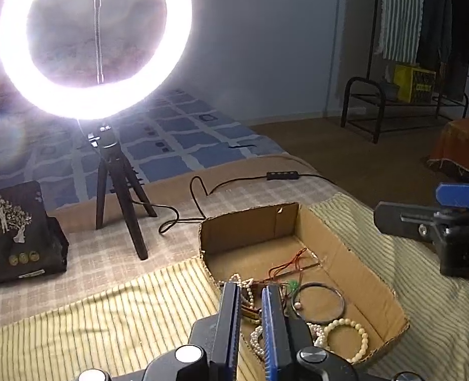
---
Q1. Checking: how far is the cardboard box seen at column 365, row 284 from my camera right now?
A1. roughly 34.3 centimetres

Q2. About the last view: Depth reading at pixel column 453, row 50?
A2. roughly 178.7 centimetres

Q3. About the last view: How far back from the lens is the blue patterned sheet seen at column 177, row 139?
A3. roughly 92.8 centimetres

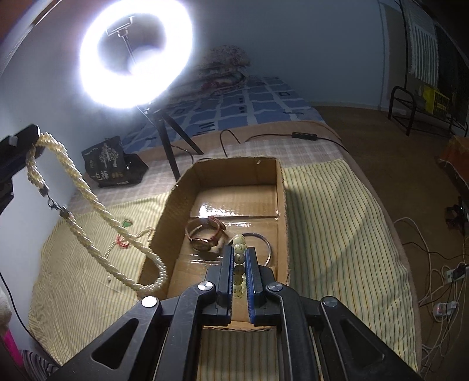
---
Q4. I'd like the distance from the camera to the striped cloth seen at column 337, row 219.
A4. roughly 25.6 centimetres

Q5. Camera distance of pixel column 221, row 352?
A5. roughly 16.7 centimetres

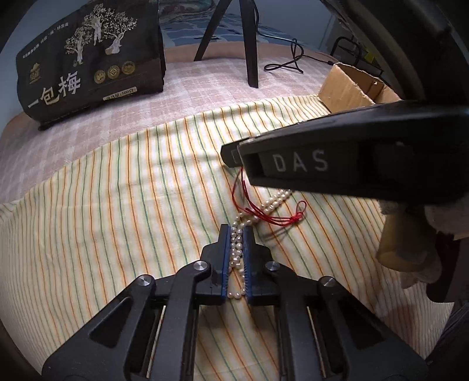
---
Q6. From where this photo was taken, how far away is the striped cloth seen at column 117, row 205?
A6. roughly 11.3 centimetres

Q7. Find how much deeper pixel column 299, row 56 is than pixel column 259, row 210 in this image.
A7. roughly 20.0 centimetres

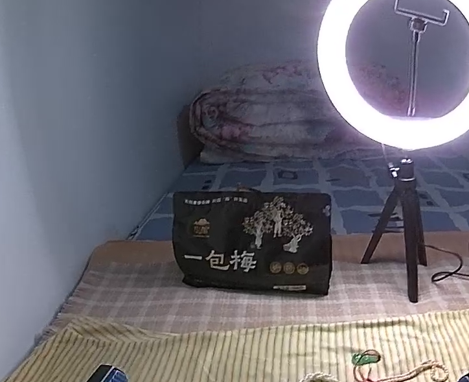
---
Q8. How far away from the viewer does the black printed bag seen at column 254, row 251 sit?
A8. roughly 56.3 centimetres

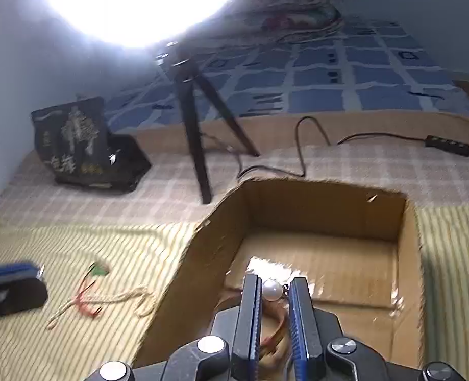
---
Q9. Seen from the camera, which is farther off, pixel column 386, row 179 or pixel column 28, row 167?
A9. pixel column 28, row 167

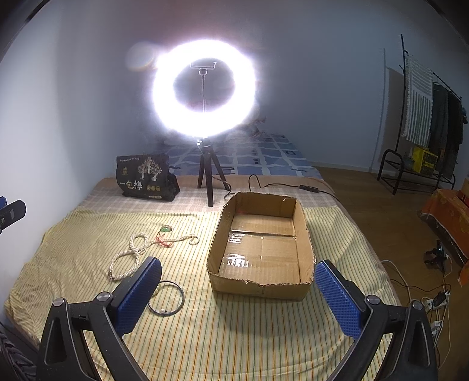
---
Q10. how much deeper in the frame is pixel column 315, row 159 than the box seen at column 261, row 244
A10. roughly 141.6 centimetres

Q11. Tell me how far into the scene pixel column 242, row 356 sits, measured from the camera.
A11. roughly 18.1 centimetres

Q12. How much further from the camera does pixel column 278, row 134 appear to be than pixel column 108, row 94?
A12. roughly 99.6 centimetres

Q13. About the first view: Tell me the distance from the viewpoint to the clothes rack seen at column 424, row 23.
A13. roughly 172.0 centimetres

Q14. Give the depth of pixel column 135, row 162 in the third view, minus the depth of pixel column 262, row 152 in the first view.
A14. -69.8 centimetres

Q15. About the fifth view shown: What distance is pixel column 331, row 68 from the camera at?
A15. roughly 73.5 centimetres

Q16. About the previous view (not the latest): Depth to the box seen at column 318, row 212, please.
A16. roughly 28.8 centimetres

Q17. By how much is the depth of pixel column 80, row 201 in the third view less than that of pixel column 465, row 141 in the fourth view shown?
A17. 157.3 centimetres

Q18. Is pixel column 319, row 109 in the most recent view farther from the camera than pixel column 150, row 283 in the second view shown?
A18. yes

